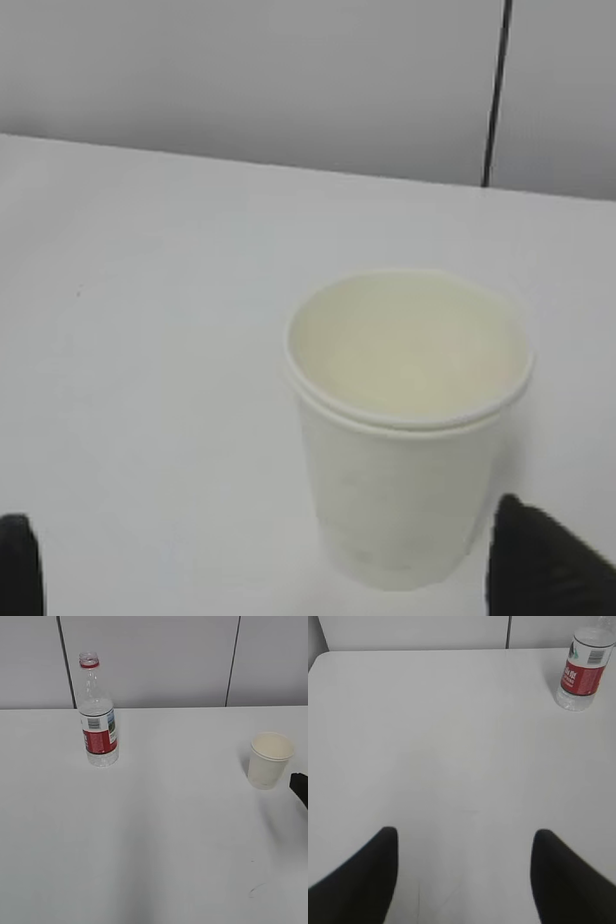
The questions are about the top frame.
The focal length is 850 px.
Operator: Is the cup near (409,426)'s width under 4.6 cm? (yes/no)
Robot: No
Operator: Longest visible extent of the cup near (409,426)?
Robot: 10.3 cm
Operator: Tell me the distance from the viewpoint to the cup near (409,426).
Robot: 22.6 cm
